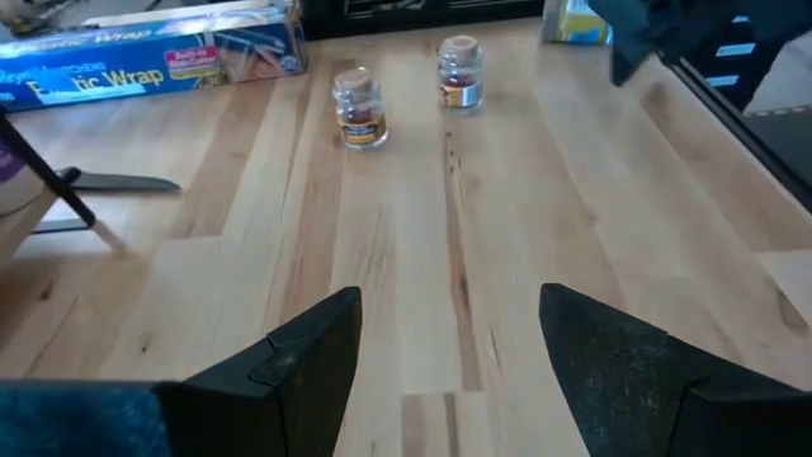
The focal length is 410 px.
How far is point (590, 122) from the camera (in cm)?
35.4
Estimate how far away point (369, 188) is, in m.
0.323
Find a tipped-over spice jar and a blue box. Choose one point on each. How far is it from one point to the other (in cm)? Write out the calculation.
Tipped-over spice jar: at (357, 90), depth ≈ 32.0 cm
Blue box: at (241, 45), depth ≈ 43.1 cm
Offset in the image plane ≈ 16.2 cm
Depth offset = 43.1 − 32.0 = 11.1 cm
Straight-line distance = √(offset in the image plane² + depth offset²) = √(16.2² + 11.1²) = 19.6 cm
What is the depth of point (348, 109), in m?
0.329
